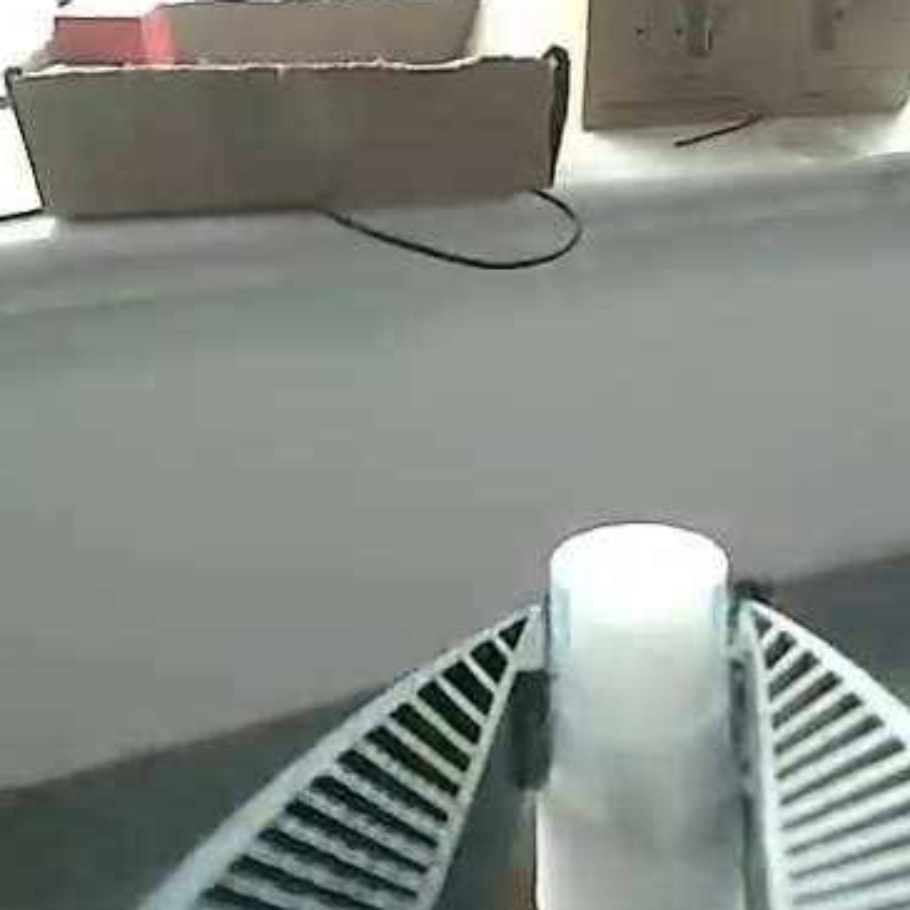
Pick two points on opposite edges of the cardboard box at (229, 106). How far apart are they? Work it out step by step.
Physical span ≈ 18.4 cm
Opposite edges: (19, 117), (567, 90)
Span in pixels = √((567 − 19)² + (117 − 90)²) = 549 px
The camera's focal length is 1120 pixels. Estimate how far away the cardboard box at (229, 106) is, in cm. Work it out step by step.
Distance = focal length × physical span / span in pixels = 1120 × 18.4 / 549 = 37.5 cm
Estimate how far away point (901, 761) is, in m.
0.10
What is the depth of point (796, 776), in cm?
10.3
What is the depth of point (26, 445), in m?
0.45
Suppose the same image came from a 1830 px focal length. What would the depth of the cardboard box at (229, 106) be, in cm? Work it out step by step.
Distance = focal length × physical span / span in pixels = 1830 × 18.4 / 549 = 61.3 cm
